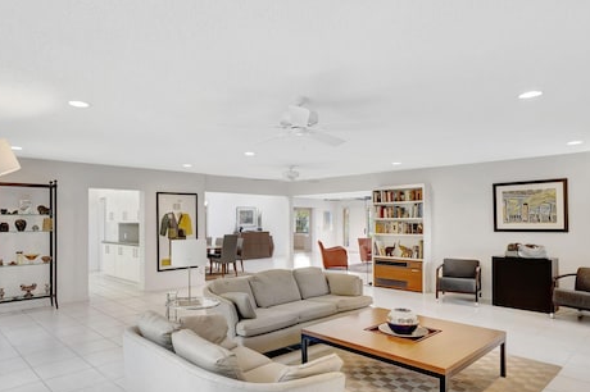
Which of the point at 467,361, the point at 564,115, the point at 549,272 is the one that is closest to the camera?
the point at 467,361

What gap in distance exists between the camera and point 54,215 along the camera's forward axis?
604cm

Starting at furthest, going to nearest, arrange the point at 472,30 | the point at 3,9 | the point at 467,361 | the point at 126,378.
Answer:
1. the point at 467,361
2. the point at 126,378
3. the point at 472,30
4. the point at 3,9

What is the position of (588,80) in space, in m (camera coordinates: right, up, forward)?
(2.03, 0.80, 2.92)

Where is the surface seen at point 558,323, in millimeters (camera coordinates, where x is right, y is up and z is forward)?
(3564, -1746, 5548)

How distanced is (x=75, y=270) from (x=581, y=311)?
786cm

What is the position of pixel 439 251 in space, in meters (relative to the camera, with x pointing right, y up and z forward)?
(2.71, -1.07, 7.63)

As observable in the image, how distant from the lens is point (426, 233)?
304 inches

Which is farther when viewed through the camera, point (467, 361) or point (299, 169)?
point (299, 169)

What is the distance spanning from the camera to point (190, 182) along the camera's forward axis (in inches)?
320

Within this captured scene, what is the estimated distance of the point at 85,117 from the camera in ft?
11.8

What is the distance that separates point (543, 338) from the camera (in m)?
4.84

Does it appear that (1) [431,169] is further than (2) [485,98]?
Yes

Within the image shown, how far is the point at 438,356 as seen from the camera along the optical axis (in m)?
3.00

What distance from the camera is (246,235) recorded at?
37.3ft

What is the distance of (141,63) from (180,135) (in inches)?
80.3

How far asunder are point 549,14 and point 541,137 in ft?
11.2

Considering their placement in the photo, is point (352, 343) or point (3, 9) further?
point (352, 343)

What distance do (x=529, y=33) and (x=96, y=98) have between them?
115 inches

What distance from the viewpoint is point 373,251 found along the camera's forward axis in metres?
8.37

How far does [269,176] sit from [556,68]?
682cm

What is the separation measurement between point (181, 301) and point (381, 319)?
83.9 inches

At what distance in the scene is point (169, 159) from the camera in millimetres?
6209
